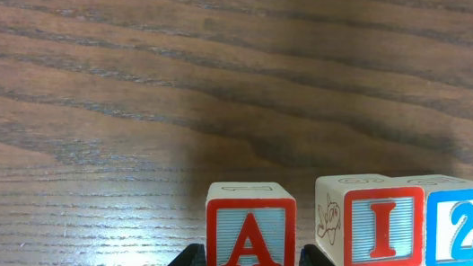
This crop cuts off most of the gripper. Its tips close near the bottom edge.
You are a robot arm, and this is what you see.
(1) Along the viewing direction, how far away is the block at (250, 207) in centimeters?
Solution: 9.1 cm.
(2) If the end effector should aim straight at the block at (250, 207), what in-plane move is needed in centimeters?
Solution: 0.1 cm right, then 1.8 cm up.
